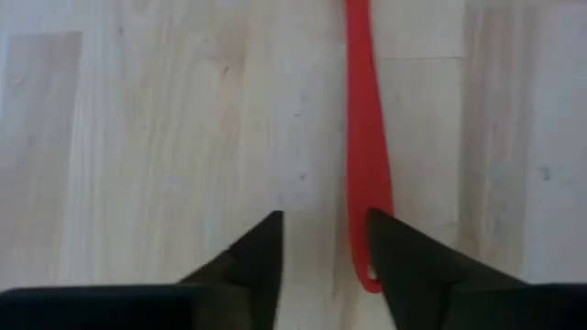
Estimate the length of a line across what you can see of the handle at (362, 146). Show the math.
Physical size ≈ 1.6 cm
Edges: (345, 147), (386, 145)
Size in the image = √((386 − 345)² + (147 − 145)²) = 41 px
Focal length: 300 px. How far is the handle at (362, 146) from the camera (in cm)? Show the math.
Depth = focal length × physical size / size in the image = 300 × 1.6 / 41 = 11.7 cm
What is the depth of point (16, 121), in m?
0.160
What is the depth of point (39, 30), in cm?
16.1
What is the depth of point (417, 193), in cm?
11.8
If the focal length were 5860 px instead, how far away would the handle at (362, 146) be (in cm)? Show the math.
Depth = focal length × physical size / size in the image = 5860 × 1.6 / 41 = 228.7 cm
